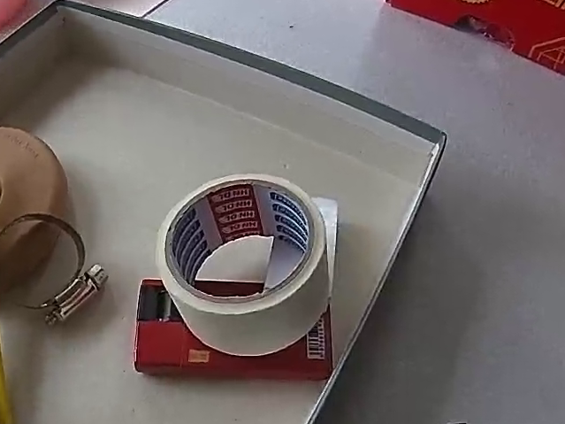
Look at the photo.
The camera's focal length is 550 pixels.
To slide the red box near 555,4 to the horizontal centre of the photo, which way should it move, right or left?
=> left
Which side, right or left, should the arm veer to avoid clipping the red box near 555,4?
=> left
